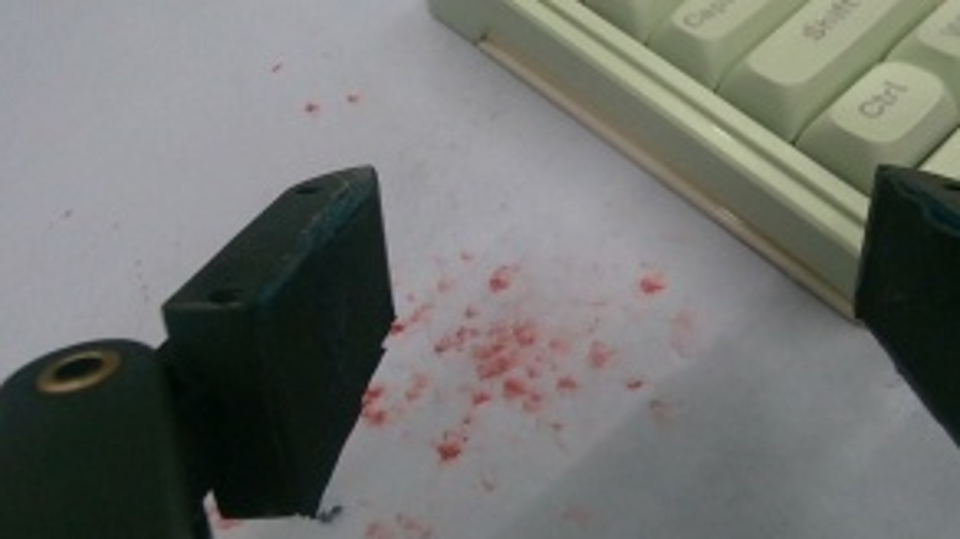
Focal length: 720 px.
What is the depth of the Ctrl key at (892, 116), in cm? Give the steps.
True span: about 2.2 cm
Edge pixels: (837, 172), (932, 76)
Apparent span = sqrt((932 - 837)^2 + (172 - 76)^2) = 135 px
Depth = focal length * true span / apparent span = 720 * 2.2 / 135 = 11.7 cm
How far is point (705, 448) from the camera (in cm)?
12.5
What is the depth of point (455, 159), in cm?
17.2
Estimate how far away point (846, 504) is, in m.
0.12
